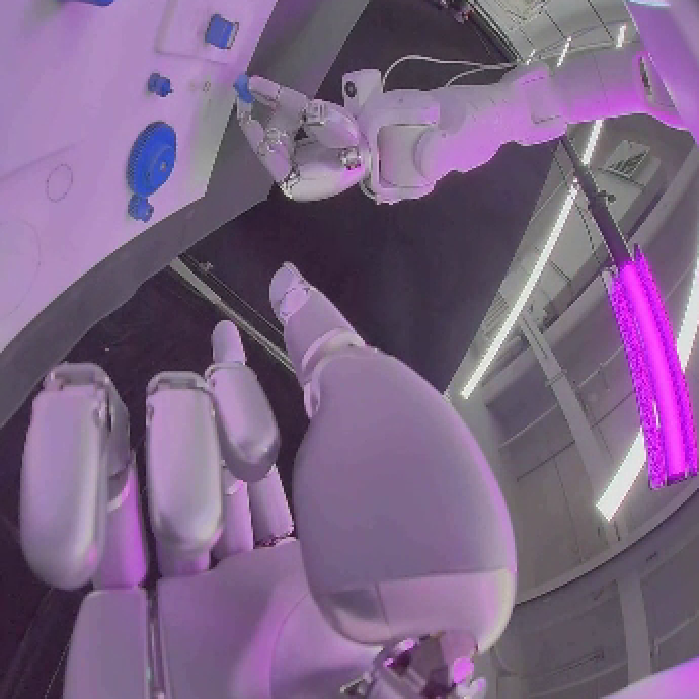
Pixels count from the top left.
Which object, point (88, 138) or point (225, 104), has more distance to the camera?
Point (225, 104).
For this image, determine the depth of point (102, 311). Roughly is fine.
9 inches.
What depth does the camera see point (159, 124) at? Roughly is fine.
7 inches.
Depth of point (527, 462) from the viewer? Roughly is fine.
91 inches.
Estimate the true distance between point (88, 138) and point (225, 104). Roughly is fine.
8 inches.
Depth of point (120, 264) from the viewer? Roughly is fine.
9 inches.
